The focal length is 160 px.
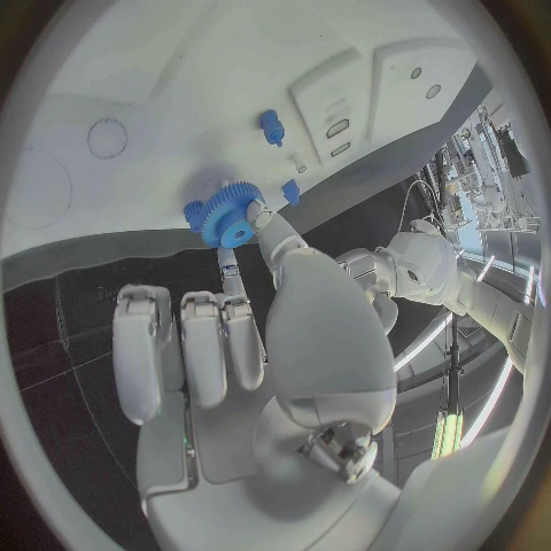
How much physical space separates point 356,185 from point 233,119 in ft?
1.087

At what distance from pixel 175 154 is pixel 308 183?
191mm

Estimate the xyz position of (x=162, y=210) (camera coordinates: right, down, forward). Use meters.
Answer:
(-0.107, -0.052, 0.128)

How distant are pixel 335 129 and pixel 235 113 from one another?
91mm

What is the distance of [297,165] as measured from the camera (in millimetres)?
144

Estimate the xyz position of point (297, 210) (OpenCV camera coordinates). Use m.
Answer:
(0.063, -0.116, 0.330)

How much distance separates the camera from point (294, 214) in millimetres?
344

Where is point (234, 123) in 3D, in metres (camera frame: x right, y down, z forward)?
(-0.024, -0.083, 0.085)

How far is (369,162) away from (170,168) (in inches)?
11.34

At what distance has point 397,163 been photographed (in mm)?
242

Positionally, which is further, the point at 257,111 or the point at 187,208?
the point at 187,208

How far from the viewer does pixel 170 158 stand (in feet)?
0.274

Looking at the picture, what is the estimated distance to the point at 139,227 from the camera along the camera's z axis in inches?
4.99

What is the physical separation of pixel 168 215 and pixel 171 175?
0.054m

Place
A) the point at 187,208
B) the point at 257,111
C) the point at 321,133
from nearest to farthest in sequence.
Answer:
the point at 257,111, the point at 321,133, the point at 187,208

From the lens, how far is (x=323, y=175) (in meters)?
0.210

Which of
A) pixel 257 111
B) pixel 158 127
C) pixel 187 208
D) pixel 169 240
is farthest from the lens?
pixel 169 240

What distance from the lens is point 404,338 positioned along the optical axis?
3.157 ft

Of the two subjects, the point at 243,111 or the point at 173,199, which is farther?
the point at 173,199

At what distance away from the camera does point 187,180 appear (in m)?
0.113

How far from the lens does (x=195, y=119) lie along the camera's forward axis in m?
0.069

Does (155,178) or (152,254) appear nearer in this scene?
(155,178)

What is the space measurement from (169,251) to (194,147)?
0.180m
